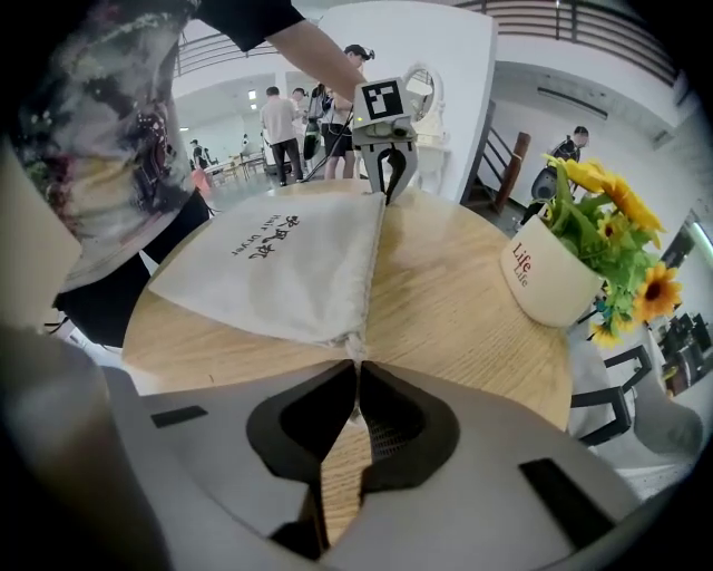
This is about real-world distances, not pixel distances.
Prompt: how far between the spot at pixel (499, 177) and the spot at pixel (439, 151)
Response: About 1.837 m.

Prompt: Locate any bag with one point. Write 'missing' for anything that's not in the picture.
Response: (279, 262)

